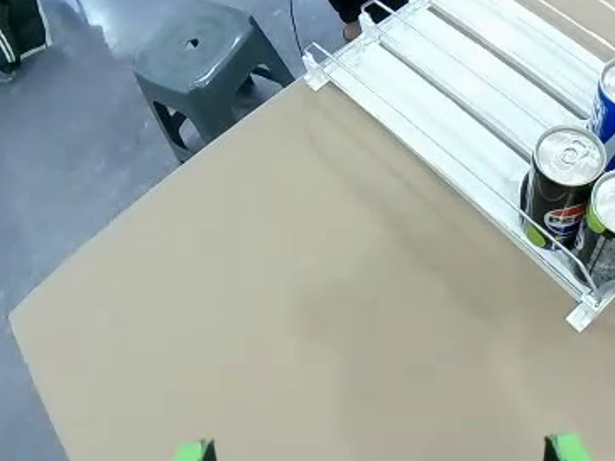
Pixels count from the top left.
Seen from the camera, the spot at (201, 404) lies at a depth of 52.3 centimeters.
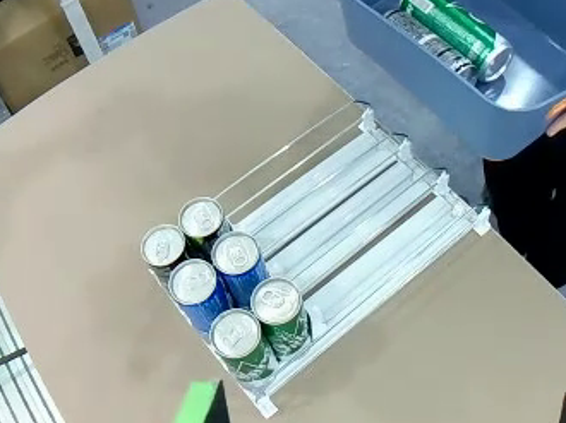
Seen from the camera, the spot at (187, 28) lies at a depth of 105.7 centimeters.
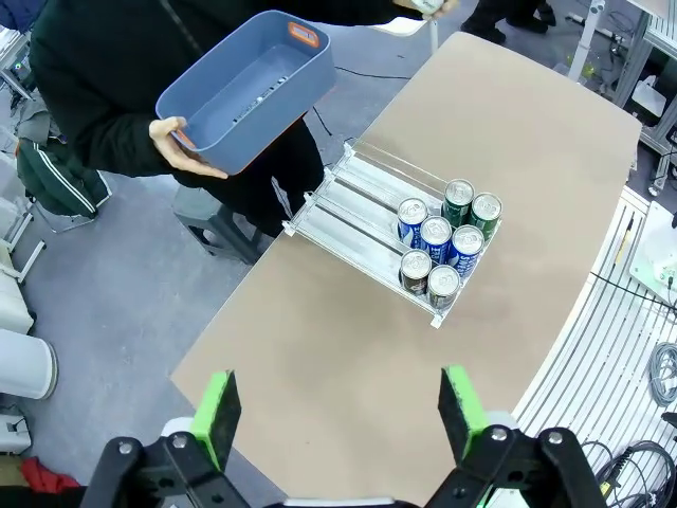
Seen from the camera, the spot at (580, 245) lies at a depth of 68.1 centimeters.
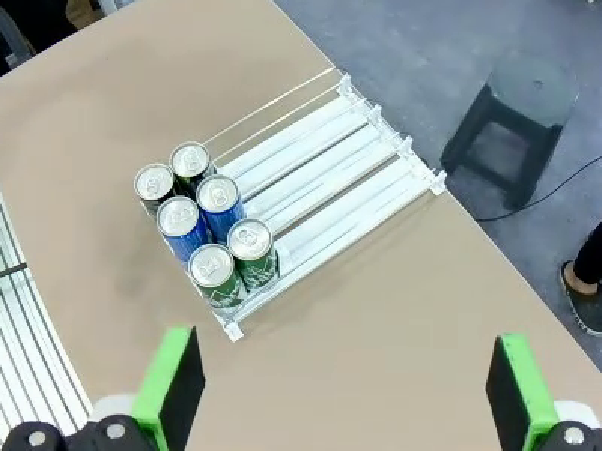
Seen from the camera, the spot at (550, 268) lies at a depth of 167.7 centimeters.
